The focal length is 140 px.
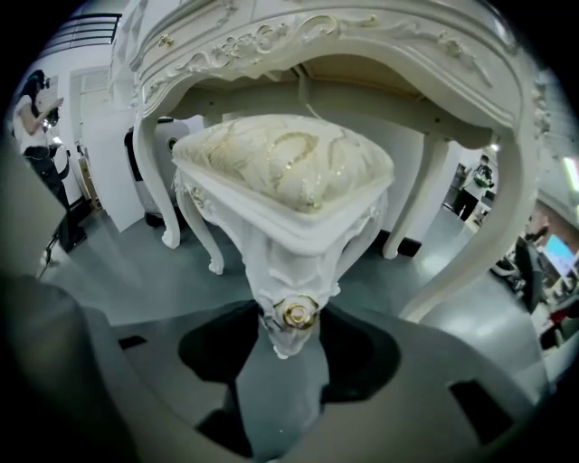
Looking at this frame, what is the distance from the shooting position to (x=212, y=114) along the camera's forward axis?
43.1 cm

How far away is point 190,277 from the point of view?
0.43 meters

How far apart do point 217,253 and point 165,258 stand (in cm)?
34.2

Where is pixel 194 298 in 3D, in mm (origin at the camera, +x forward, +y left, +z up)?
(372, 319, -221)

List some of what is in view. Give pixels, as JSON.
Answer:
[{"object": "cushioned stool", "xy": [289, 173]}]

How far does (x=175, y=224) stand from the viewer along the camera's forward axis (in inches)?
18.57

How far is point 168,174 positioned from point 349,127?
794 millimetres

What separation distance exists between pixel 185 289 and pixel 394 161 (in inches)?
34.83

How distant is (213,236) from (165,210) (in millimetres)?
243

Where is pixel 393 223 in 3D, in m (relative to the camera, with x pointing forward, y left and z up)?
(0.521, -0.450, 0.038)

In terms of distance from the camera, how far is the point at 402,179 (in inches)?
16.46

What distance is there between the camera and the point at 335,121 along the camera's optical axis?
0.41 m

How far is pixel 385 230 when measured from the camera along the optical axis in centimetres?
54.9

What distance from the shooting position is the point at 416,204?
39.0 cm

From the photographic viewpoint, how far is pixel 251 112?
1.540 feet
